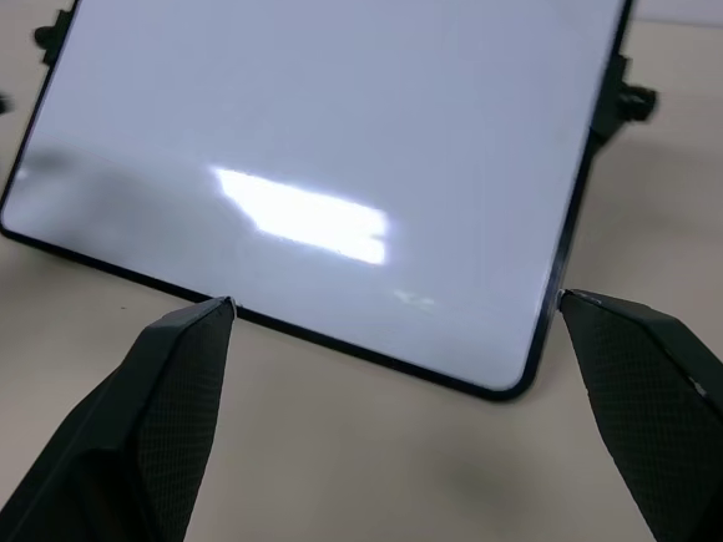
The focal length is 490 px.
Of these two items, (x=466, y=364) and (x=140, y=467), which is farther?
(x=466, y=364)

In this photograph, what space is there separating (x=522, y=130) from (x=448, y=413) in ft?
0.374

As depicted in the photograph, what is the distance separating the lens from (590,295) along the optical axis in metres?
0.098

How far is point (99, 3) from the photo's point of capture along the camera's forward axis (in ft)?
0.809

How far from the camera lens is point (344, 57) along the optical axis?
0.213 metres

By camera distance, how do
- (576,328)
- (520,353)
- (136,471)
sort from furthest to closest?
1. (520,353)
2. (576,328)
3. (136,471)

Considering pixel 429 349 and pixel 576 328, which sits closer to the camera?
pixel 576 328

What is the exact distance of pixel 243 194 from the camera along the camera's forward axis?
217 mm

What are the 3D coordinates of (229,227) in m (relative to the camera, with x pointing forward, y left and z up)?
(0.216, 0.058, 0.019)

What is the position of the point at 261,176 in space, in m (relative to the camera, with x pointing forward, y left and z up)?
(0.216, 0.044, 0.042)

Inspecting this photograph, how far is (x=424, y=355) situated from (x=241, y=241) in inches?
3.64

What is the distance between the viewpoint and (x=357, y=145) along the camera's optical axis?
8.15 inches

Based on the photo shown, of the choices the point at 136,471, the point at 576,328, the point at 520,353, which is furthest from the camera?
the point at 520,353

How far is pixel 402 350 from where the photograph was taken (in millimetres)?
193

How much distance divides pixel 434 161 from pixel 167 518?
0.164m

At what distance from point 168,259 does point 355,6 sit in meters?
0.141

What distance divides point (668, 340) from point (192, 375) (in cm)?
7.2

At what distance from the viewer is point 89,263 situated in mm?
233

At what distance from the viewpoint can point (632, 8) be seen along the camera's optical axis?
0.193 meters

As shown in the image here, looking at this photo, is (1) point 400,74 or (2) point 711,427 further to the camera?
(1) point 400,74

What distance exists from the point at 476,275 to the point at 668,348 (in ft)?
0.397

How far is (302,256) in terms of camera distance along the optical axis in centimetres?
20.6

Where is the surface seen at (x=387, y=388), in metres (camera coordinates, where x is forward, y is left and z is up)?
(0.195, -0.010, -0.046)
